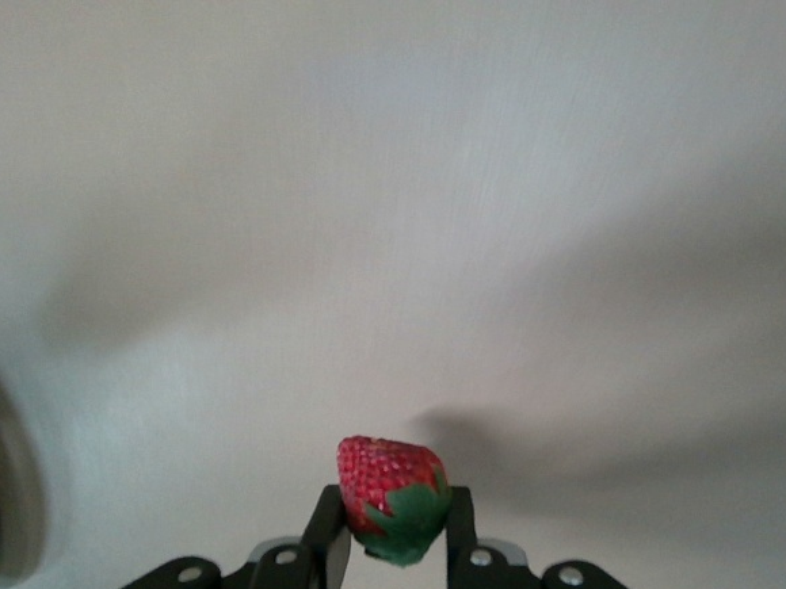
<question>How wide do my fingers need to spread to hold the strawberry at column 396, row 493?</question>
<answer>about 2.9 cm</answer>
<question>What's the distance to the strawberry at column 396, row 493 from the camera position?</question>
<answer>about 13.4 cm</answer>
